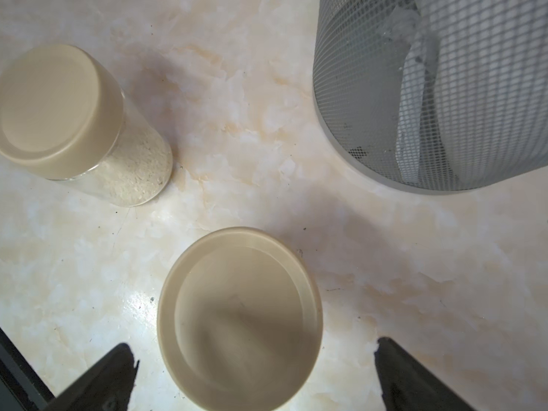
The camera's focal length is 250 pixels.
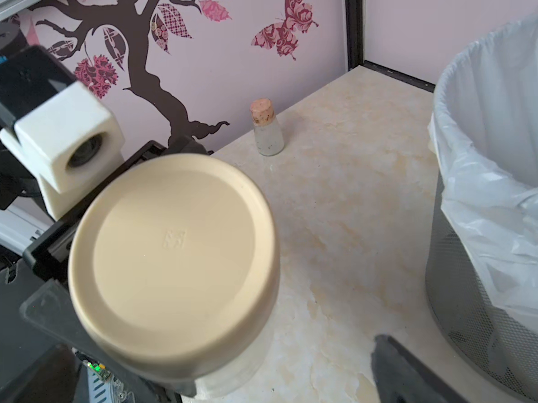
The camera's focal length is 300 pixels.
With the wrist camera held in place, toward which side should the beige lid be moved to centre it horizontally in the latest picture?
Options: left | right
right
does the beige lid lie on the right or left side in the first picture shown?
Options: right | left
left
